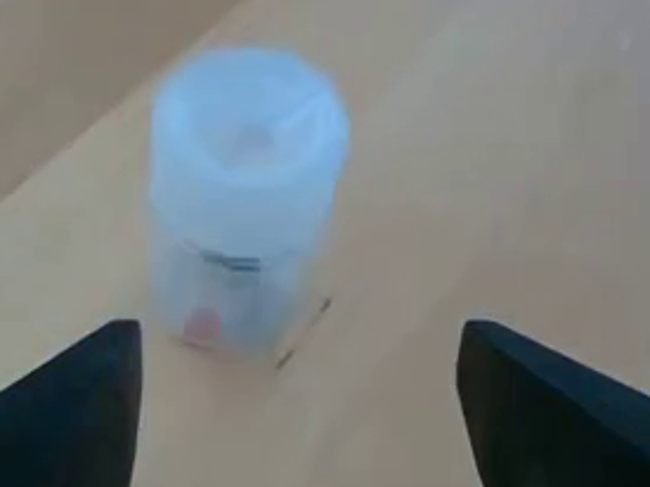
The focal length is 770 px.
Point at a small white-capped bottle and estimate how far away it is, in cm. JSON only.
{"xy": [247, 192], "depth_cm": 11.9}
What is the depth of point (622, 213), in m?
0.192
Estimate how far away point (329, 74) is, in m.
0.209
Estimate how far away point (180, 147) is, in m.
0.118
